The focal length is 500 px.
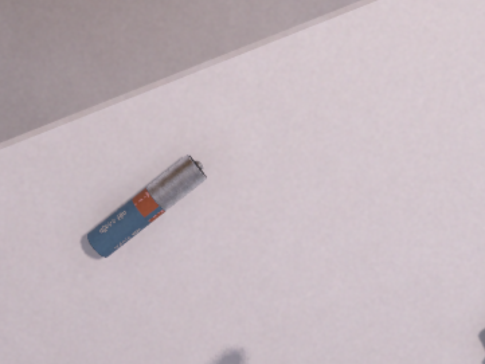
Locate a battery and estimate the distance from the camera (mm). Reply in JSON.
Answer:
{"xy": [147, 206], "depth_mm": 162}

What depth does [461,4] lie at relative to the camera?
0.578 feet

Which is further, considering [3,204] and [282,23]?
[282,23]

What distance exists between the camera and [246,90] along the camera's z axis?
170 mm

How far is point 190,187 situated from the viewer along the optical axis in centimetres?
16.4

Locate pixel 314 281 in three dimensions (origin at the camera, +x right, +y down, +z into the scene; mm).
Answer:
(27, 38, 188)

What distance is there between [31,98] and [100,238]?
661mm

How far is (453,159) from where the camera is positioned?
18.7 centimetres

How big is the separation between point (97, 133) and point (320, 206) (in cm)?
8.2

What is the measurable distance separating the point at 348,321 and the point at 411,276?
0.03m

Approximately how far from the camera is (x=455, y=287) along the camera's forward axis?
197mm

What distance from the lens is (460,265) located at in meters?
0.20

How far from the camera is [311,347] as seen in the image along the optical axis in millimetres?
193

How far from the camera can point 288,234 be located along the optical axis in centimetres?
18.2

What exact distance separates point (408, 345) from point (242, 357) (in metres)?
0.07

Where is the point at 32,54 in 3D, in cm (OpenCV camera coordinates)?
(-31.0, -18.9, 73.6)
